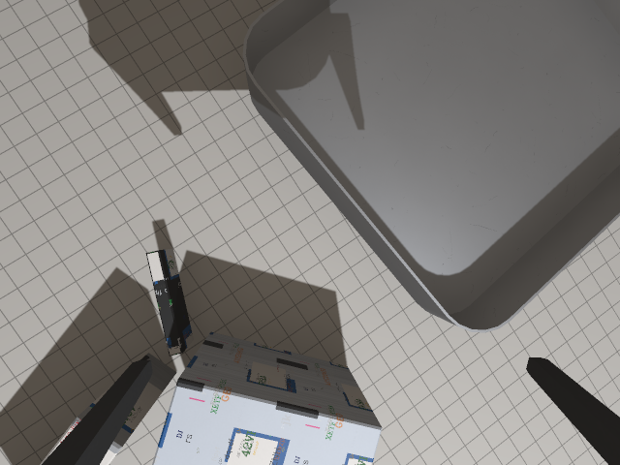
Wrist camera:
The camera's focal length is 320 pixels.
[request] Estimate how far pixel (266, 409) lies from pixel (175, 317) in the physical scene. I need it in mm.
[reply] 75 millimeters
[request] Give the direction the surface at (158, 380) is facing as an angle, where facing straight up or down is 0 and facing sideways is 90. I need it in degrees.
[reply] 90 degrees
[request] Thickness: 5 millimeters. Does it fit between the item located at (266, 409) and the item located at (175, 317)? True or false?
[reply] True
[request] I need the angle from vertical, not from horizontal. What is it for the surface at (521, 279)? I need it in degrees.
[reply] 0 degrees
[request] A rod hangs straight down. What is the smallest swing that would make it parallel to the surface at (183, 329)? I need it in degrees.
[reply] 0 degrees
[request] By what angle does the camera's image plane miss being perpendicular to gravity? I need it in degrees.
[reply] 6 degrees
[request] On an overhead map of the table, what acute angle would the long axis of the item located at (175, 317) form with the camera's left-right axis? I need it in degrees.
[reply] 77 degrees
